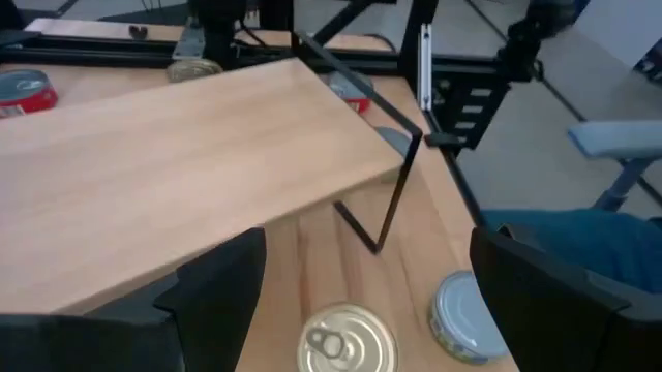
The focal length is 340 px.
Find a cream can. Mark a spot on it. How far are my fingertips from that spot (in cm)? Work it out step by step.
Where the fingertips would meet: at (364, 248), depth ≈ 11.0 cm
Cream can: at (347, 336), depth ≈ 28.6 cm
Forward = object depth - fingertip depth = 28.6 - 11.0 = 17.6 cm
Right of the fingertips ≈ 0.1 cm
Down from the fingertips ≈ 10.7 cm
Distance = sqrt(forward^2 + right^2 + down^2) = sqrt(17.6^2 + 0.1^2 + 10.7^2) = 20.6 cm
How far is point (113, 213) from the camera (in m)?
0.222
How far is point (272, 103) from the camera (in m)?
0.324
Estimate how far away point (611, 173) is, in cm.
178.7
